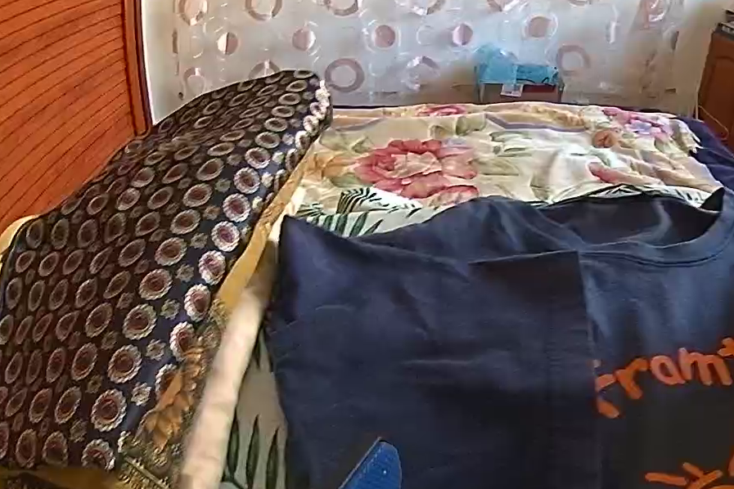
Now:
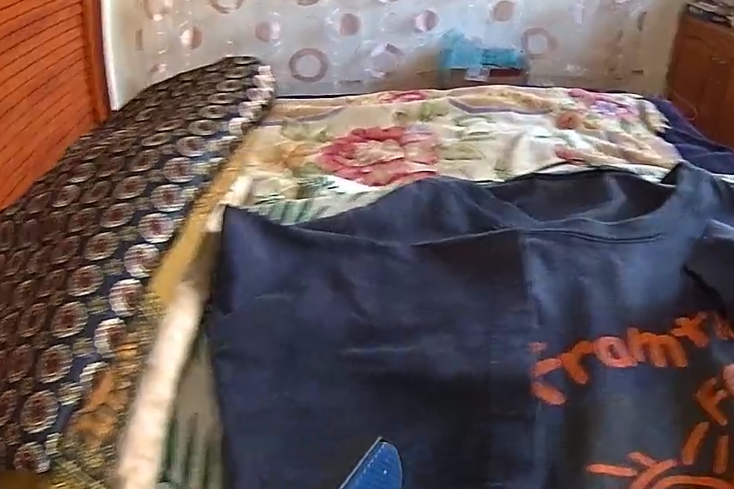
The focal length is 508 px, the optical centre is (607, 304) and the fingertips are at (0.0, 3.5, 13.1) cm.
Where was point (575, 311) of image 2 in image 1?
[628, 332]
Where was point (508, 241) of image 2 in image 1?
[565, 262]
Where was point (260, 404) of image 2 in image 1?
[325, 411]
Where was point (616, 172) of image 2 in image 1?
[663, 197]
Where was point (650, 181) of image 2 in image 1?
[693, 206]
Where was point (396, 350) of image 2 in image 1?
[456, 363]
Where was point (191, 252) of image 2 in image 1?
[255, 260]
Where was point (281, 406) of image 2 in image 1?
[345, 413]
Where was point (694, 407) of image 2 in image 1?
out of view
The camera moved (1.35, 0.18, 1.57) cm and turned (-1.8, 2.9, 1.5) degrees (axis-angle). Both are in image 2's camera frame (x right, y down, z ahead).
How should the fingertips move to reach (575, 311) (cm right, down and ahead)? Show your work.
In image 1: (628, 332)
Lens distortion: small
Corrected for the turn = (628, 332) rotated by (1.8, -2.9, -1.5) degrees = (603, 316)
Disparity in x = 603 - 575 = 28 px
Pixels from centre = 603 - 607 = -4 px
Depth = (focal length * move right - pixels from centre * move ahead) / disparity = (508 * 1.35 - (-4) * 1.57) / 28 = (685.8 - (-6.28)) / 28 = 692.08 / 28 = 24.7 cm
Right of the camera = (x - centre x) * depth / focal length = (575 - 607) * 24.7 / 508 = -1.6 cm
Down from the camera = (y - centre y) * depth / focal length = (311 - 304) * 24.7 / 508 = 0.3 cm
From the fingertips = (right, down, depth) - fingertips = (-1.6, 0.3, 24.7) - (0.0, 3.5, 13.1) = (-1.6, -3.2, 11.6) cm
Between the fingers? no
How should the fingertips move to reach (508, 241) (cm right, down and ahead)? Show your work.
In image 1: (565, 262)
Lens distortion: small
Corrected for the turn = (565, 262) rotated by (1.8, -2.9, -1.5) degrees = (538, 247)
Disparity in x = 538 - 508 = 30 px
Pixels from centre = 538 - 607 = -69 px
Depth = (focal length * move right - pixels from centre * move ahead) / disparity = (508 * 1.35 - (-69) * 1.57) / 30 = (685.8 - (-108.33)) / 30 = 794.13 / 30 = 26.5 cm
Right of the camera = (x - centre x) * depth / focal length = (508 - 607) * 26.5 / 508 = -5.2 cm
Down from the camera = (y - centre y) * depth / focal length = (241 - 304) * 26.5 / 508 = -3.3 cm
From the fingertips = (right, down, depth) - fingertips = (-5.2, -3.3, 26.5) - (0.0, 3.5, 13.1) = (-5.2, -6.8, 13.4) cm
Between the fingers? no
